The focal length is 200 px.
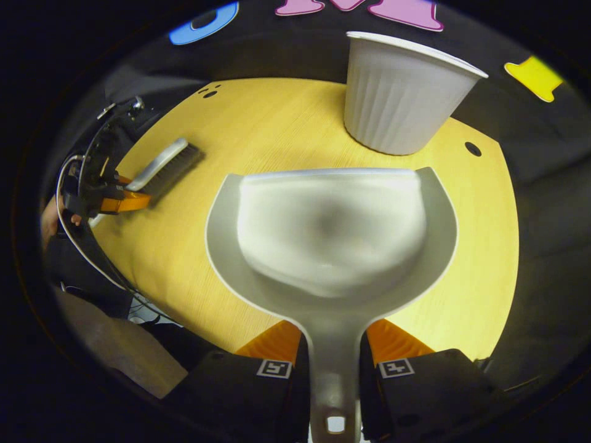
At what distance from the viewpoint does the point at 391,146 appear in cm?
27.8

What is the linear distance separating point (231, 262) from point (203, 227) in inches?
7.58

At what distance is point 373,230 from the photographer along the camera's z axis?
0.159 meters

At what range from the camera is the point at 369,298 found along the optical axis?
132mm

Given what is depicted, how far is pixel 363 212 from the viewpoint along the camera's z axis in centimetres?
16.5

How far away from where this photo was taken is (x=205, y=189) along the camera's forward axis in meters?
0.340

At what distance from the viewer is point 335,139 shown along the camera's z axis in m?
0.339

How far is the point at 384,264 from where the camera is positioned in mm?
146

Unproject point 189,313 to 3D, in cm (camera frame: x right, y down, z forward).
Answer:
(-18.7, 16.8, 26.2)

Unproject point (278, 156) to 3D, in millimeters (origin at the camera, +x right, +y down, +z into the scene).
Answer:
(-34, -133, 341)

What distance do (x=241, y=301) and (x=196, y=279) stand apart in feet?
0.294

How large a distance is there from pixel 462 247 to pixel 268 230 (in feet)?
0.965

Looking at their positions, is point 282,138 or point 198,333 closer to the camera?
point 198,333

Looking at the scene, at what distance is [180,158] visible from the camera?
1.048 feet

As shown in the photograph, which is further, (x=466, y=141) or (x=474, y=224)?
(x=466, y=141)

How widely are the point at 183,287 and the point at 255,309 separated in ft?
0.458
